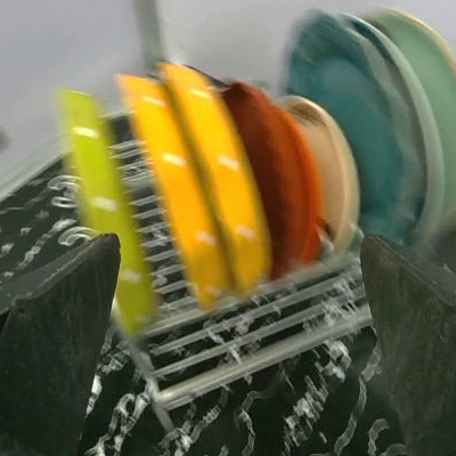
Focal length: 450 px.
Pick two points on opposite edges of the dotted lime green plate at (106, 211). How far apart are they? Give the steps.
Real size: about 16.9 cm
Edges: (71, 90), (140, 329)
Size in the image = sqrt((140 - 71)^2 + (329 - 90)^2) = 249 px
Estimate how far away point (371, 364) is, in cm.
53.7
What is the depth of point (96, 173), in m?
0.264
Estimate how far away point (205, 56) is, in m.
0.850
